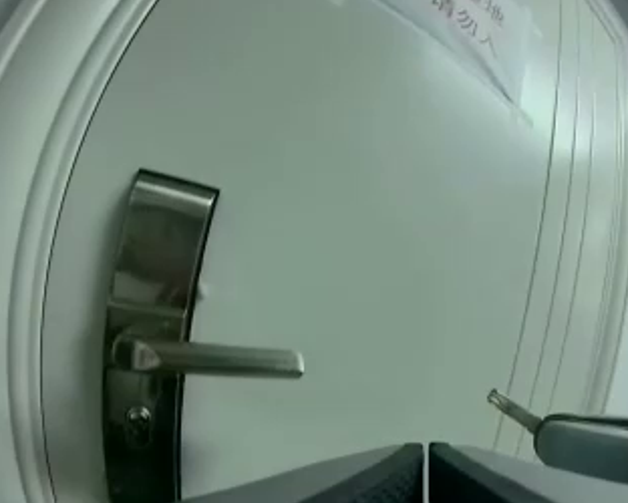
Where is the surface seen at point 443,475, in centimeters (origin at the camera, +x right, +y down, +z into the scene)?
(3.8, 7.5, 7.7)

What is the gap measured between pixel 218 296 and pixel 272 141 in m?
0.15

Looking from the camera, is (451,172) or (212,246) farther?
(451,172)

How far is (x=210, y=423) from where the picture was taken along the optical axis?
0.26 m

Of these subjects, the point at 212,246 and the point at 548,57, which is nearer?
the point at 212,246

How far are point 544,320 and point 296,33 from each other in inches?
20.98

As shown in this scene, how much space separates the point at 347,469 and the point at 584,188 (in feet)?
2.18

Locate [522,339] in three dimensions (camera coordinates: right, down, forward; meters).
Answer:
(0.313, 0.131, 0.375)

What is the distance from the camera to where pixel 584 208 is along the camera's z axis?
442 millimetres

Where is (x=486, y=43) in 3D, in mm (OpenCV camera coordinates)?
(231, -329, 372)

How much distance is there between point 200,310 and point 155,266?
2.03 inches

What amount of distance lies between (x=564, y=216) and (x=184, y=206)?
1.847 ft

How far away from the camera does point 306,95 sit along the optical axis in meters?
0.30

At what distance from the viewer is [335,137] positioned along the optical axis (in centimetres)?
30.6

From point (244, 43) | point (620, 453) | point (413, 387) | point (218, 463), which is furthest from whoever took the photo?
point (413, 387)

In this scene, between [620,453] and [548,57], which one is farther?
[548,57]

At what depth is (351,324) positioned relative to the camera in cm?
30.2

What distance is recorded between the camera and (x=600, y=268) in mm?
459

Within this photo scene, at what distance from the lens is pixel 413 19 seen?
336mm

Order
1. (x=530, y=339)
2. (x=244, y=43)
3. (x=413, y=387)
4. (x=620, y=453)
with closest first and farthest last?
(x=620, y=453), (x=244, y=43), (x=413, y=387), (x=530, y=339)

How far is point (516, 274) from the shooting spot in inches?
14.76

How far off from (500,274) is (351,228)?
231 millimetres

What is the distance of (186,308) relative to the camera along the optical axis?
0.833ft
